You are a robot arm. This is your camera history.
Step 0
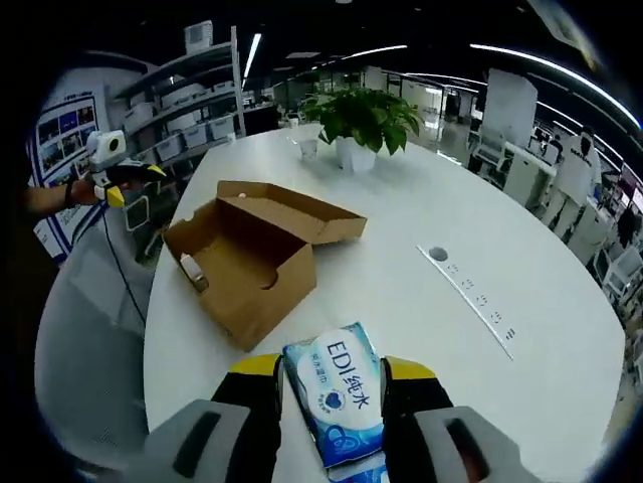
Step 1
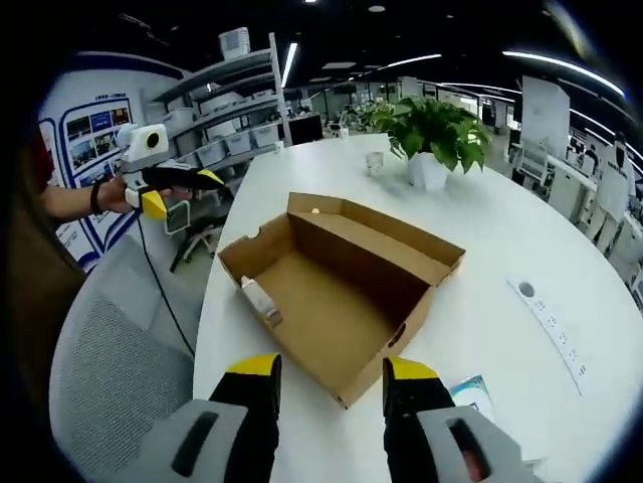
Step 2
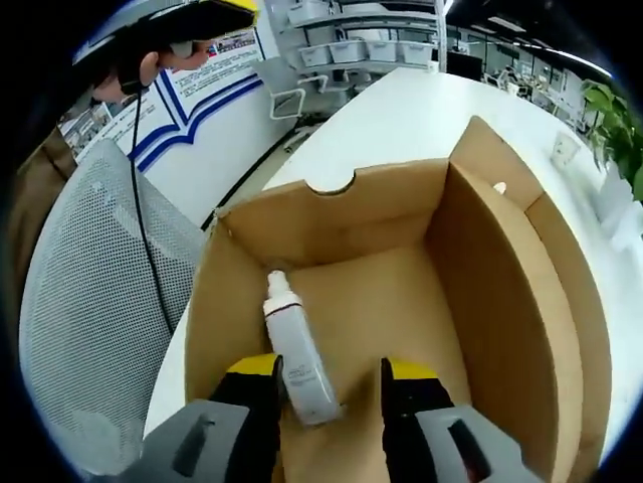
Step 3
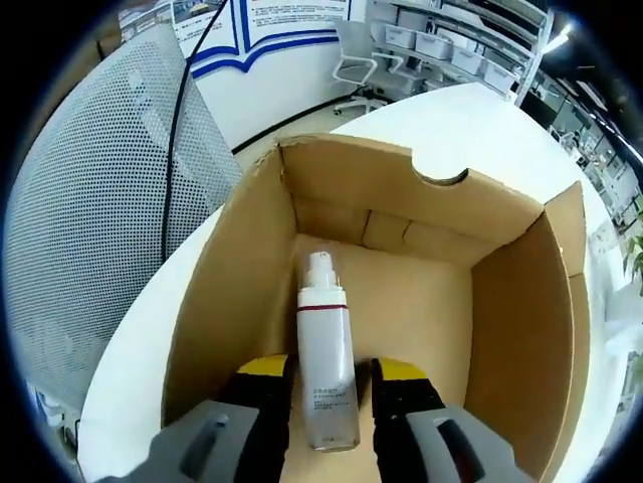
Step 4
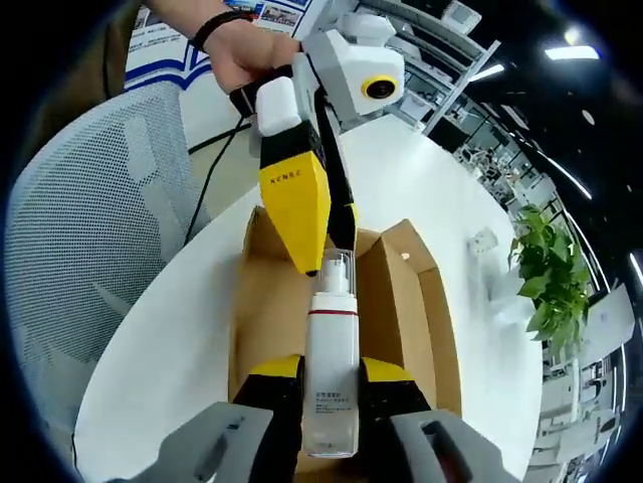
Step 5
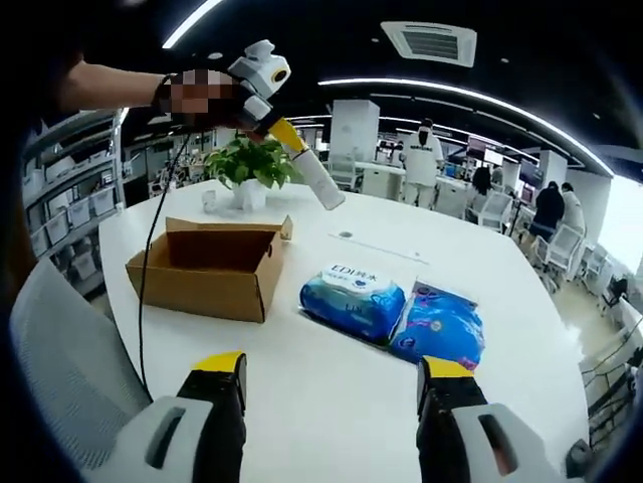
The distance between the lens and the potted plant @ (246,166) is 26.8 inches.
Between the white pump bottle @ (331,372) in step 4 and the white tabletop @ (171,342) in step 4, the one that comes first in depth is the white pump bottle.
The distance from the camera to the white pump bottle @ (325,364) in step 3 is 3.7 inches.
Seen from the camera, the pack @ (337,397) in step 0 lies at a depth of 6.4 inches.
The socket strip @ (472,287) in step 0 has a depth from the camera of 12.8 inches.
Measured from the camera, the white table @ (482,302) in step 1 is 11.1 inches away.
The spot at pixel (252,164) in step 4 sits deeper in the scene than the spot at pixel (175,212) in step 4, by 49.3 inches.
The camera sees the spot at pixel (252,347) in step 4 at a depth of 8.2 inches.
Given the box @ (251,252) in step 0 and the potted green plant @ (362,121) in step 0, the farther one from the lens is the potted green plant.
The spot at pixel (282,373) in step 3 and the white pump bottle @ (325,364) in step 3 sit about 0.8 inches from each other.
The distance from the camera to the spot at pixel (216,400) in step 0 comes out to 2.3 inches.
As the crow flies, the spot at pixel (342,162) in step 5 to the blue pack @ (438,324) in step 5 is 138.7 inches.
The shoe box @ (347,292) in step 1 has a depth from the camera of 13.2 inches.
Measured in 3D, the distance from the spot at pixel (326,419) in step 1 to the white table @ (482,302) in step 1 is 11.5 inches.
